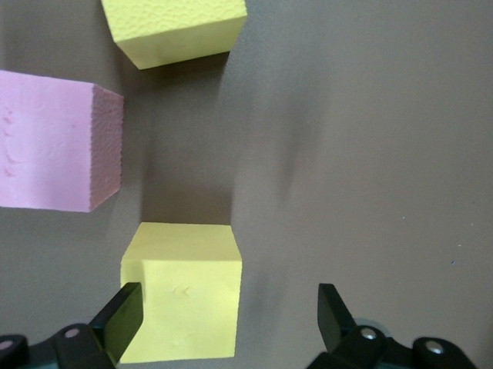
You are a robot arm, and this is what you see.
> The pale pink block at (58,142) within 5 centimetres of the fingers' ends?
no
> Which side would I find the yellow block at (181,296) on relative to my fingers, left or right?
For the yellow block at (181,296), it's left.
